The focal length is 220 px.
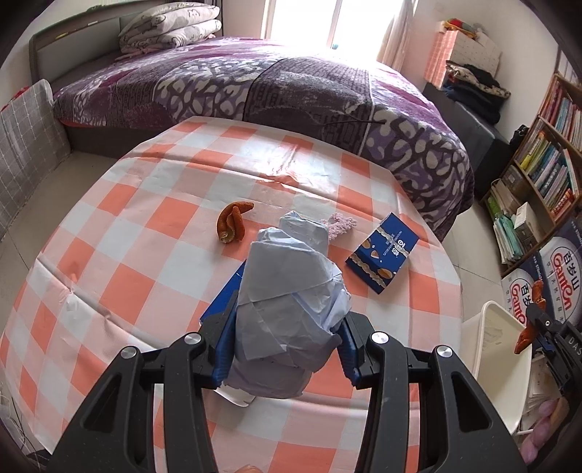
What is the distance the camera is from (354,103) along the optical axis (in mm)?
376

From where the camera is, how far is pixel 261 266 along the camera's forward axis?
9.2cm

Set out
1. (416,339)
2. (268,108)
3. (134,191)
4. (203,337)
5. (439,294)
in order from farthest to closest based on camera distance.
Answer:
1. (268,108)
2. (134,191)
3. (439,294)
4. (416,339)
5. (203,337)

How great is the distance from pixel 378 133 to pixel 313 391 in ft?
1.453

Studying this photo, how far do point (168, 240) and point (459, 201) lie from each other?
57.8cm

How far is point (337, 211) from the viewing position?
0.291m

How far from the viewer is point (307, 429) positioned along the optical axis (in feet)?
0.484

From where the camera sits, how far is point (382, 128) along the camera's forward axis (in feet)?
1.251

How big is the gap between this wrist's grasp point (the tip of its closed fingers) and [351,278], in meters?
0.134

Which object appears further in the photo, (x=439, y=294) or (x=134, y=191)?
(x=134, y=191)

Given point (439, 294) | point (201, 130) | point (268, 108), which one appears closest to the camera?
point (439, 294)

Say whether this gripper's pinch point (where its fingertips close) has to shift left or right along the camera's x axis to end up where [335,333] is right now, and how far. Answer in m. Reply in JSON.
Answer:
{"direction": "right", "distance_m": 0.021}

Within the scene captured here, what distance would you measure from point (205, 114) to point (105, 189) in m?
0.302

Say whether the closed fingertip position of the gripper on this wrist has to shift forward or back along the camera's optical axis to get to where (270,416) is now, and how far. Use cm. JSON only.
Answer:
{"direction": "forward", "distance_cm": 2.2}

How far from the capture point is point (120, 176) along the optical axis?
28.4 cm

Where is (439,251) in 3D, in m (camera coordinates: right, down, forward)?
(0.245, 0.017, 0.299)

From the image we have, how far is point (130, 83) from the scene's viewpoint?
421 mm

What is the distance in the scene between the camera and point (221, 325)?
0.276 ft

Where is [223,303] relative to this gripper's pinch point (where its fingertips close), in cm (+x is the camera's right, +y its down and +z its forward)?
(-5.2, 1.7, 4.4)

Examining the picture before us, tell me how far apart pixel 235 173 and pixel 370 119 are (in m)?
0.293

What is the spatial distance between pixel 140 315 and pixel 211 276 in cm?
8.8

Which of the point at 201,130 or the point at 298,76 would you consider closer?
the point at 201,130

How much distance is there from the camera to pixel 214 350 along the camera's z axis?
70 millimetres

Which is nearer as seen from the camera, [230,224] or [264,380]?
[264,380]

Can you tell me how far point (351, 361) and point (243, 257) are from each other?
185 millimetres

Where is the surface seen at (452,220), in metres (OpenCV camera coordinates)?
(0.412, -0.052, 0.443)

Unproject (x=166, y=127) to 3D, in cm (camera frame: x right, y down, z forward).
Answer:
(-32.8, -30.9, 48.9)
